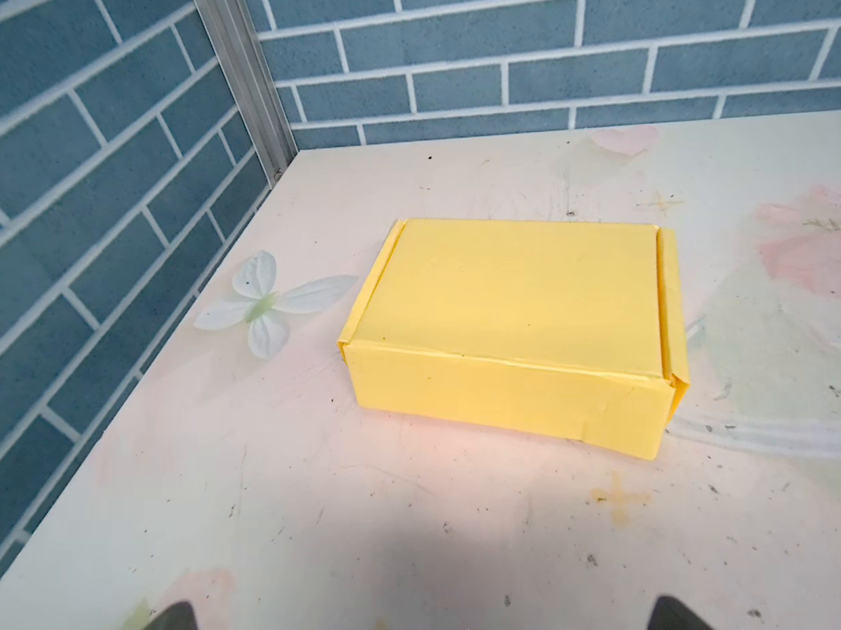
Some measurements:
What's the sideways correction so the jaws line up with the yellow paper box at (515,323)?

right by 48 mm

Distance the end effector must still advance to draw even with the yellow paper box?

approximately 136 mm

